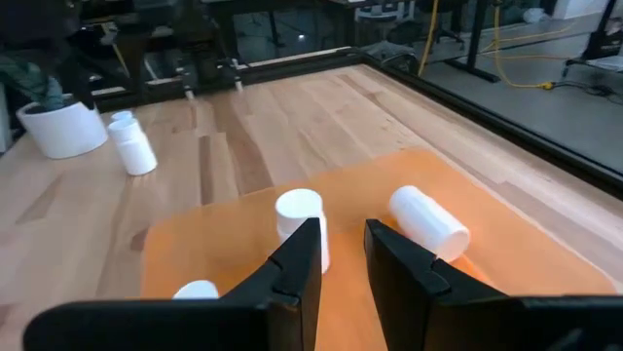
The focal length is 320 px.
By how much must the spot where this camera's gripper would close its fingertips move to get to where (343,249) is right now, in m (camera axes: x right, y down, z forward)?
(0.014, 0.047, 0.178)

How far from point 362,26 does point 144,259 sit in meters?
3.45

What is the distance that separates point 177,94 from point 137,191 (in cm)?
33.7

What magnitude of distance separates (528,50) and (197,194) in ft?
13.72

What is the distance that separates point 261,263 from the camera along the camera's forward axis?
0.28 meters

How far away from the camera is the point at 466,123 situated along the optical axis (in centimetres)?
47.1

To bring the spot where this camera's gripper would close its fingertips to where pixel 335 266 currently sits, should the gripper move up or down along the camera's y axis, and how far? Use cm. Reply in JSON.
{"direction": "down", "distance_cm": 5.9}

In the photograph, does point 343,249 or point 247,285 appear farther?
point 343,249

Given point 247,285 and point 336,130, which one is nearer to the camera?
point 247,285

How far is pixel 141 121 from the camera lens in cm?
57.2

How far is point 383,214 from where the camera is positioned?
1.047 feet

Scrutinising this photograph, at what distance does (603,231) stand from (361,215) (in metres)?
0.22

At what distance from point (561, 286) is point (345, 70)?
1.966 ft

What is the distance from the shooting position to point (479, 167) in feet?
1.24

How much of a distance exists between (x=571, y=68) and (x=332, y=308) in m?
3.67

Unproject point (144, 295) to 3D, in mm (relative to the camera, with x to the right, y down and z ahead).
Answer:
(-140, 97, 254)

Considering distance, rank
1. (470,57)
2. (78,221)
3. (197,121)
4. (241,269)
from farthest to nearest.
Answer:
(470,57), (197,121), (78,221), (241,269)

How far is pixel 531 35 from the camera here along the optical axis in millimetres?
3750

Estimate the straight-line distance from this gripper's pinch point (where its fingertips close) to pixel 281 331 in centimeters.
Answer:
6.7

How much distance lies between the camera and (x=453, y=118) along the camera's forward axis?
48.6 cm

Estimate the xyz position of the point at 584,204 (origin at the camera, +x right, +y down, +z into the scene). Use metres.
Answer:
(0.268, 0.028, 0.312)

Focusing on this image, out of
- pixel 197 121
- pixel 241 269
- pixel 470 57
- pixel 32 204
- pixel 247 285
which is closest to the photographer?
pixel 247 285

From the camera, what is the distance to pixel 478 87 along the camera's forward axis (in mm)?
2745

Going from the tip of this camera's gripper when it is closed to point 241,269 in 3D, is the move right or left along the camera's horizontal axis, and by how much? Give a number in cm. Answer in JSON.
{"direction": "left", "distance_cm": 7.6}

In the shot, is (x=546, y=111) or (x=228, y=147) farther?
(x=546, y=111)

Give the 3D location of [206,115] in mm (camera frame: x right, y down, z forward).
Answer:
(-199, -111, 571)

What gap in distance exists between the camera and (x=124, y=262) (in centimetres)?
29.5
